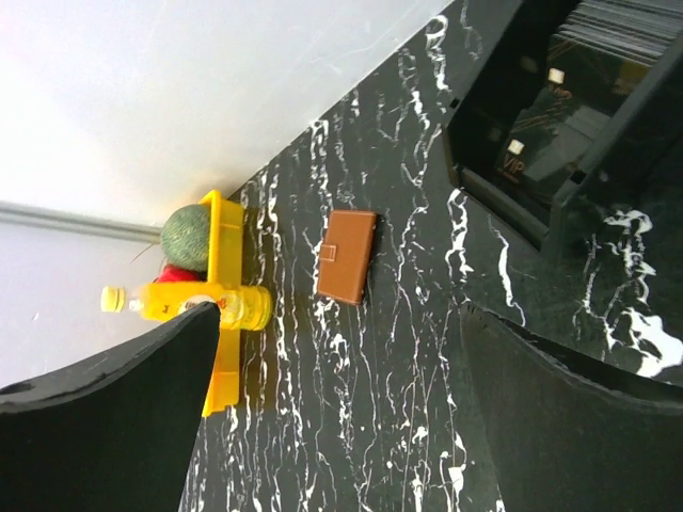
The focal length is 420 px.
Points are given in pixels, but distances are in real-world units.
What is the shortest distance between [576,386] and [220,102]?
564 millimetres

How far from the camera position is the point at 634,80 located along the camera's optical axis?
25.0 cm

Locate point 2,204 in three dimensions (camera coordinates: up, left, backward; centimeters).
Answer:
(10.3, 62.8, -75.6)

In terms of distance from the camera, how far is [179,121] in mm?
574

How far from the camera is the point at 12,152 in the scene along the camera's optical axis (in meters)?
0.601

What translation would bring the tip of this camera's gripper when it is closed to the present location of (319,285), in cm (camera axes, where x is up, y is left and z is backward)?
(-1.1, 3.0, -35.8)

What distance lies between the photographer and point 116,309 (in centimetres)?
51.5

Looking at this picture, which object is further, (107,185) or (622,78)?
(107,185)

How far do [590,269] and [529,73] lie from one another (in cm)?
14.8

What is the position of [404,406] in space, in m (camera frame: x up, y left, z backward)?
(-0.141, -0.057, -0.402)

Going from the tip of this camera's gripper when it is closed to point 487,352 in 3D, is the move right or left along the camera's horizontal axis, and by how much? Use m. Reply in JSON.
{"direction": "right", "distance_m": 0.043}

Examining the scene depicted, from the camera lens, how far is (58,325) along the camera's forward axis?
78.9 cm

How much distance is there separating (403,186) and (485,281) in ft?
0.470

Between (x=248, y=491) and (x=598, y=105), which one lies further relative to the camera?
(x=248, y=491)

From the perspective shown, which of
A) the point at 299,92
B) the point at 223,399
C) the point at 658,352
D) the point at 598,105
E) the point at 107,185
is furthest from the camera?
the point at 107,185

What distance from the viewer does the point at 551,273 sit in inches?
12.11

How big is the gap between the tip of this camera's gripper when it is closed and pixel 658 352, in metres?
0.220

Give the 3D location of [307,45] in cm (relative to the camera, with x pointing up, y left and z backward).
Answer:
(24.1, 4.2, -46.6)

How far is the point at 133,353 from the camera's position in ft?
0.315

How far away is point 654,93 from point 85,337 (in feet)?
3.048

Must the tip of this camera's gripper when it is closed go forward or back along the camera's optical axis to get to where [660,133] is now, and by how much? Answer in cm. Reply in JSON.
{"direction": "forward", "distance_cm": 8.5}

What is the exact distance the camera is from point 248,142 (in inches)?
25.33

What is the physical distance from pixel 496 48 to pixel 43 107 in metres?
0.538

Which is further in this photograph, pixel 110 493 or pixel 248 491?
pixel 248 491

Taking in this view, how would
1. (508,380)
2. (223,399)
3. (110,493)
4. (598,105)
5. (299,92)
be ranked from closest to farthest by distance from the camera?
1. (110,493)
2. (508,380)
3. (598,105)
4. (299,92)
5. (223,399)

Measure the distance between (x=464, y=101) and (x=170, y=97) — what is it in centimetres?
39.6

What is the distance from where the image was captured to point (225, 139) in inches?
24.74
